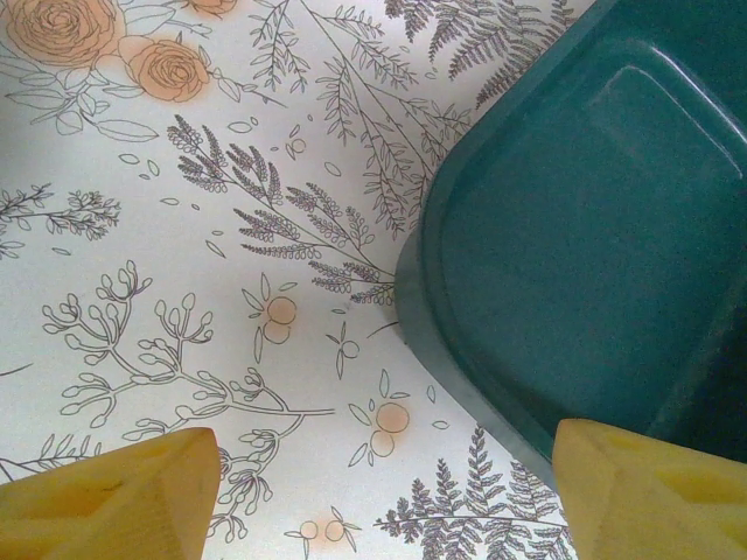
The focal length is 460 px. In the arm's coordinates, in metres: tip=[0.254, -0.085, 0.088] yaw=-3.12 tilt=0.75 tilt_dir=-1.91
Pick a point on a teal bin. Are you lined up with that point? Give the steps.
Teal bin: at (572, 268)
Spot straight below the gripper: (321, 423)
Gap right in the image ~ 0.111 m
Gap up in the image ~ 0.063 m
Image right, in the arm's axes = (cos(yaw), sin(yaw)) = (cos(-3.12), sin(-3.12)) = (-1.000, -0.022)
Image up, in the arm's axes = (-sin(yaw), cos(yaw)) = (0.022, -1.000)
Move = gap right * image right + gap up * image up = 0.111 * (-1.000, -0.022) + 0.063 * (0.022, -1.000) = (-0.110, -0.065) m
Goal = tip + move = (0.254, -0.085) + (-0.110, -0.065) = (0.144, -0.150) m
Length of the move = sqrt((-0.110)**2 + (-0.065)**2) = 0.128 m
Lined up (within 0.02 m)? 0.128 >= 0.02, so no
